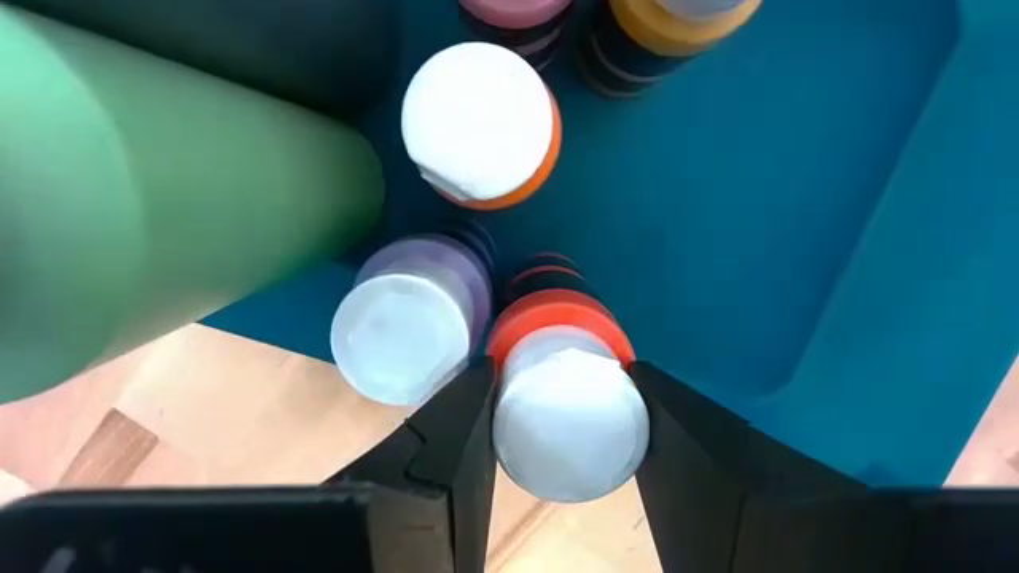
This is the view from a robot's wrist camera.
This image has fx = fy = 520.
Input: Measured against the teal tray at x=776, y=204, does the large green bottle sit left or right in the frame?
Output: left
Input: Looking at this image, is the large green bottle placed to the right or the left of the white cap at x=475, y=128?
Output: left
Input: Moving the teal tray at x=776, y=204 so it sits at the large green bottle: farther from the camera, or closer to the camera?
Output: closer
